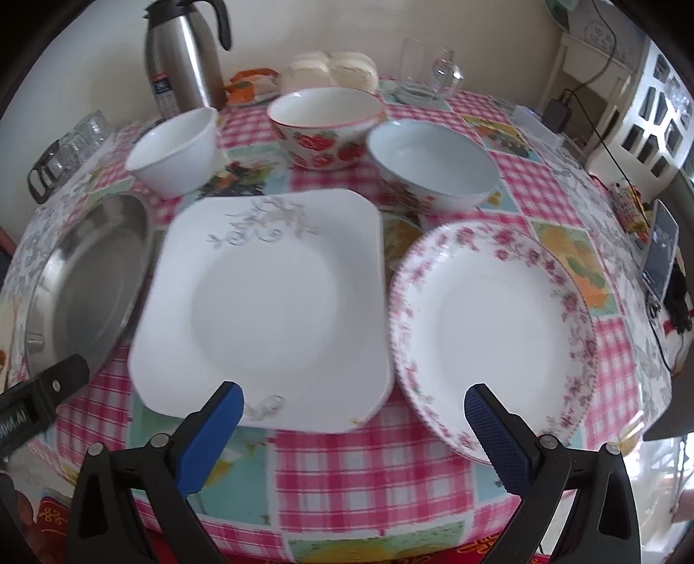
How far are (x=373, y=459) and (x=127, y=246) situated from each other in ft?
0.981

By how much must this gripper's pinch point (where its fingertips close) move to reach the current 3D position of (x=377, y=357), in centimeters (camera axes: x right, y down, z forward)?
(1.3, -0.8, 1.3)

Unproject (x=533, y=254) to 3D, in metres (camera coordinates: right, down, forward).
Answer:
(0.155, -0.044, 0.187)

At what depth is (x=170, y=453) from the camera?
5.6 cm

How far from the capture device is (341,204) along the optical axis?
186 millimetres

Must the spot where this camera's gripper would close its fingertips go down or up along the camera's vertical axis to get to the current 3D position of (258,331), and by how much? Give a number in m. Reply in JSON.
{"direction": "up", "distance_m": 0.020}

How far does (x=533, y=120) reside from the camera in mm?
331

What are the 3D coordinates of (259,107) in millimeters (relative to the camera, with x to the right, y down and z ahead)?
(-144, -309, 312)

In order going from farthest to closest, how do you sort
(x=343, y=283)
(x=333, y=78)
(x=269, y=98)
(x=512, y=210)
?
(x=269, y=98) > (x=333, y=78) > (x=512, y=210) > (x=343, y=283)

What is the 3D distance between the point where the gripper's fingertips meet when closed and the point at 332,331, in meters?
0.046

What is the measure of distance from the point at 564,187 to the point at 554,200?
2.71 inches

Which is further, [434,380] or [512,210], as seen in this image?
[512,210]

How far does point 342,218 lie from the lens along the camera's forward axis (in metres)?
0.185

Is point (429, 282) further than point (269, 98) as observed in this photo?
No

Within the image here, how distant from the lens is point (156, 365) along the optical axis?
5.29 inches

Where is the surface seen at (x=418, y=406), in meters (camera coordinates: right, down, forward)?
(0.035, 0.053, 0.130)

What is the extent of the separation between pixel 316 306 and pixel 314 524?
0.142m

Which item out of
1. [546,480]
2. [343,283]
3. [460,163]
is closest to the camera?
[546,480]

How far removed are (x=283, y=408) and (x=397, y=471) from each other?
0.259 feet

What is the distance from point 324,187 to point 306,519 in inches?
10.40

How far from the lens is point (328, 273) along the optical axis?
18.5 centimetres

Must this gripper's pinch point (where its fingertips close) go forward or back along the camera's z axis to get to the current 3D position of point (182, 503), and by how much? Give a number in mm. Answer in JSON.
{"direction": "back", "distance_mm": 90}

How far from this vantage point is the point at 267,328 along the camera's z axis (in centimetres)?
16.8

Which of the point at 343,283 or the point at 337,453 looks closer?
the point at 337,453

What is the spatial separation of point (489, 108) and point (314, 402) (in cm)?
56.7

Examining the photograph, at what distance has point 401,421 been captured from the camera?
15.3 cm

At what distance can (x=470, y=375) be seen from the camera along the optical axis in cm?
16.1
